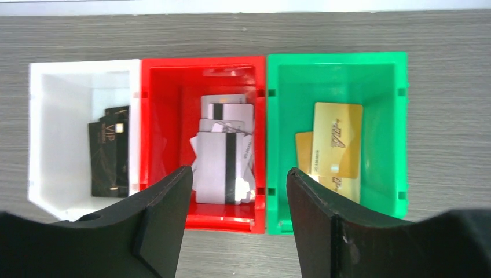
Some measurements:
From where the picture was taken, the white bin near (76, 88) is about 296 millimetres away.
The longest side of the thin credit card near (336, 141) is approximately 83 millimetres.
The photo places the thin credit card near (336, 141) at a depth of 287 millimetres.
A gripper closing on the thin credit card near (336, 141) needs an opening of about 54 millimetres.
